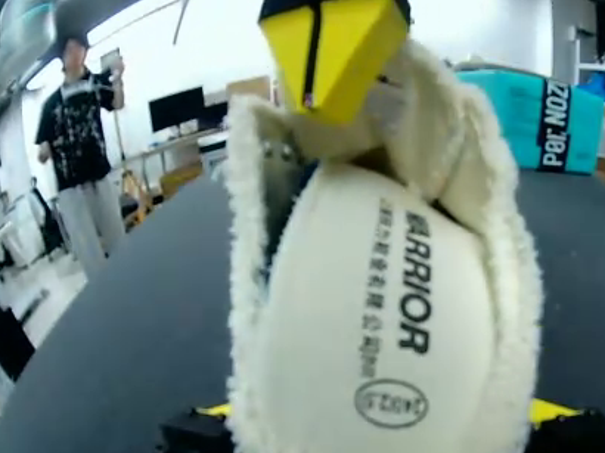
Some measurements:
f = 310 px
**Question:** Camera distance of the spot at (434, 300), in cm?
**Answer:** 7.0

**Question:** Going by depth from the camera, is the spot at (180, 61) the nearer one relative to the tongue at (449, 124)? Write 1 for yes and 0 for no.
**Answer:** 0

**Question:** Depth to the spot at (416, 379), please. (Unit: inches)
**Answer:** 2.3

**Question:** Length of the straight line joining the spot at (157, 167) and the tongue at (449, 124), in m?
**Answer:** 3.904

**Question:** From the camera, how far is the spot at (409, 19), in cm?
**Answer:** 7.9

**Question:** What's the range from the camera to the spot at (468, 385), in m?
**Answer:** 0.055

